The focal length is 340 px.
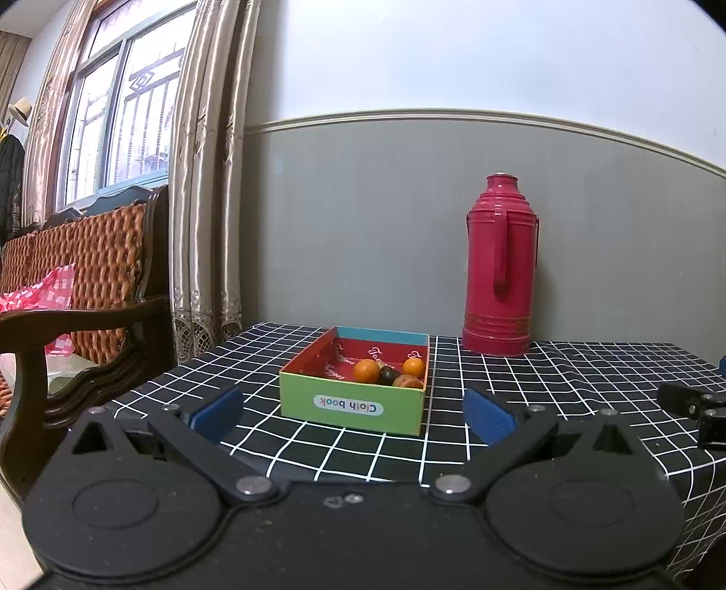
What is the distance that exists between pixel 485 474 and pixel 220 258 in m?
0.851

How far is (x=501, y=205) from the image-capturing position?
1.925ft

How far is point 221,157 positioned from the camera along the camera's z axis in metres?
0.769

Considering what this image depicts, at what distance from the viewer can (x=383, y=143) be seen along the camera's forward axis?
0.770 meters

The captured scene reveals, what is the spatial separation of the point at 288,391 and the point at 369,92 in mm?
781

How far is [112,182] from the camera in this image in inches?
47.09

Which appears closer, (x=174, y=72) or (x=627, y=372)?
(x=627, y=372)

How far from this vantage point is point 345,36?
2.458ft

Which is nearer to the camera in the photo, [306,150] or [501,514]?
[501,514]

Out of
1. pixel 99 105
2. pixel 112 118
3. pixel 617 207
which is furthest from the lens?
pixel 99 105

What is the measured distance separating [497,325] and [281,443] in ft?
1.548

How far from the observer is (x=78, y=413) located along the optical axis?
21.21 inches

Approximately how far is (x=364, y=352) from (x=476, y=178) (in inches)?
19.39

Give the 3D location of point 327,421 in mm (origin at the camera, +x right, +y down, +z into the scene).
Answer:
(-32, 131, 373)

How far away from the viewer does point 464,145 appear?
0.721 metres

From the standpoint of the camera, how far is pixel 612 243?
0.657 m

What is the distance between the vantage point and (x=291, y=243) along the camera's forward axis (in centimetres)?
86.3

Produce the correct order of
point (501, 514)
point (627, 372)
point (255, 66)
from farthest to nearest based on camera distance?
point (255, 66) → point (627, 372) → point (501, 514)

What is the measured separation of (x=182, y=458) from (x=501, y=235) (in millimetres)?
600

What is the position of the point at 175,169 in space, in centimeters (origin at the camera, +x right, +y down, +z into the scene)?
(-48.1, -36.9, 75.1)

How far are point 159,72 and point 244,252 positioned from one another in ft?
4.027

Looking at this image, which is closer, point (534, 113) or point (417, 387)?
point (417, 387)

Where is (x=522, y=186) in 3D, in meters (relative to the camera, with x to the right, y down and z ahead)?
(0.400, -0.291, 0.701)
